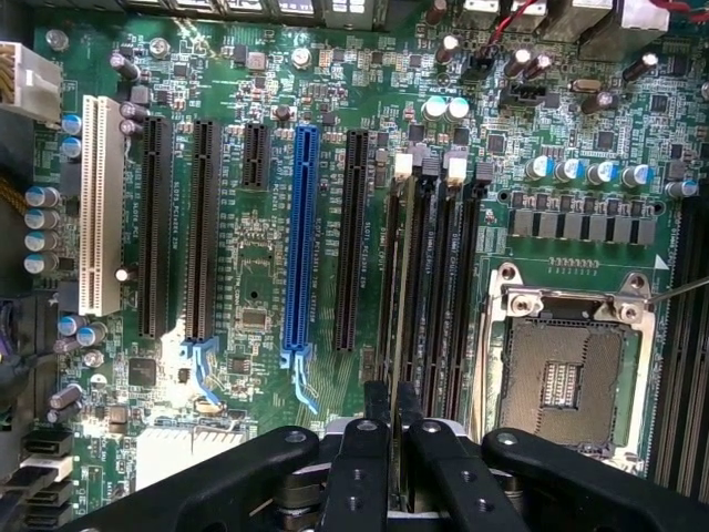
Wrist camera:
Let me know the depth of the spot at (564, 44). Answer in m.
0.177 m.
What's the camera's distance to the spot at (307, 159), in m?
Approximately 0.173 m.
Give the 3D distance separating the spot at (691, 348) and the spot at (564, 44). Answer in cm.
The distance is about 14.1 cm.
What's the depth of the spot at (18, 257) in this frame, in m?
0.178 m from the camera.
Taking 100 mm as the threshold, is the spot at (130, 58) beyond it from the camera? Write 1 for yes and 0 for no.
1
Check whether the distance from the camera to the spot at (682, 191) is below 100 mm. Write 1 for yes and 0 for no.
0
